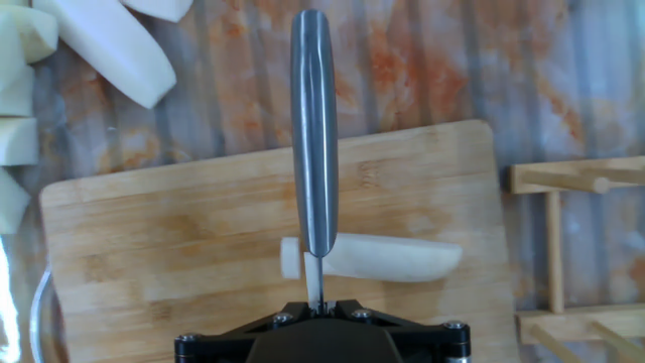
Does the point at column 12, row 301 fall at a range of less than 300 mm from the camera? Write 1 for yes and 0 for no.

0

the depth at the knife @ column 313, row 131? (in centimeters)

approximately 15.8 cm

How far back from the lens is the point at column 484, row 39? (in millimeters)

approximately 345 mm

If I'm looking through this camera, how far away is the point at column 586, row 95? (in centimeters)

approximately 34.5 cm

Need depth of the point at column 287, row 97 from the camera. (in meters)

approximately 0.351 m

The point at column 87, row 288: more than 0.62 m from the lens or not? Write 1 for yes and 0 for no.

0

